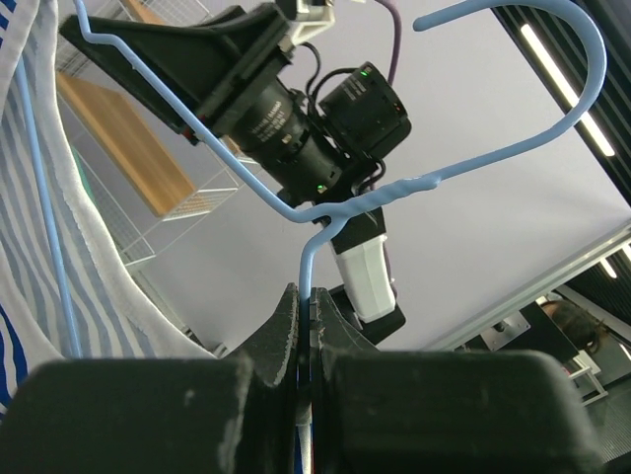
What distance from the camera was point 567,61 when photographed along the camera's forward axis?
283.3 cm

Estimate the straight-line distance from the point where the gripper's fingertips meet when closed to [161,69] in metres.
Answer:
0.171

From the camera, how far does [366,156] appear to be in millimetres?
332

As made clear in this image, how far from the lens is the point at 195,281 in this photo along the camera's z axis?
94.8 centimetres

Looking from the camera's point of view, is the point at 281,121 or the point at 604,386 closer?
the point at 281,121

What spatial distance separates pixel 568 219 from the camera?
79.1 cm

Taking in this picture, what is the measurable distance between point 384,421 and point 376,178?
0.343 meters

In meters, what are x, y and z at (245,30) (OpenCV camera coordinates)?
(-0.044, -0.129, 0.237)

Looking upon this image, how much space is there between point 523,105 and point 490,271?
34.2cm

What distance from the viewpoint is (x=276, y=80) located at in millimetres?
281

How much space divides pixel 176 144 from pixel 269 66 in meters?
0.661

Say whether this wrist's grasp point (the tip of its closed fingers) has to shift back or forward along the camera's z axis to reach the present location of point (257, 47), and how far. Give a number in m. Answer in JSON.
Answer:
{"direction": "forward", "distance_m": 0.092}

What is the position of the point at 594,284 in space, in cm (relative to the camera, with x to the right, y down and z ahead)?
(300.2, 49.4, 413.6)

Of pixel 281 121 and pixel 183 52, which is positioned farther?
pixel 281 121

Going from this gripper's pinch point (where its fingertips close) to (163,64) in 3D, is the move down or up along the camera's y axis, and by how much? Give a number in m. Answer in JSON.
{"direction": "up", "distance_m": 0.123}

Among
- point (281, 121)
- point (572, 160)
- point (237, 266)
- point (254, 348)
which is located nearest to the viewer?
point (254, 348)

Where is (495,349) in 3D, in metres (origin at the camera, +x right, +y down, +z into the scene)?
(0.444, 0.272, 0.953)

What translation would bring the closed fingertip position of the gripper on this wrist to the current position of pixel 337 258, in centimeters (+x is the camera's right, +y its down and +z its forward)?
(2.6, 0.2, 26.2)

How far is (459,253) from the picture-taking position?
0.833 meters

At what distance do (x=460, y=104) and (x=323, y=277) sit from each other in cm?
46.5

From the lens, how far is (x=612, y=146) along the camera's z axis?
2.971 metres

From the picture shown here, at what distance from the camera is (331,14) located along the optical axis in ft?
0.910

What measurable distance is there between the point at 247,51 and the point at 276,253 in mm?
684

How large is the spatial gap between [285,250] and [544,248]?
0.561 meters

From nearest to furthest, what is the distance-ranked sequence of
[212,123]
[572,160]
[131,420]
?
[131,420] → [212,123] → [572,160]

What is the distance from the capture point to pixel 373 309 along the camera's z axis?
495mm

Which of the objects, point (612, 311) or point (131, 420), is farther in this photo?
point (612, 311)
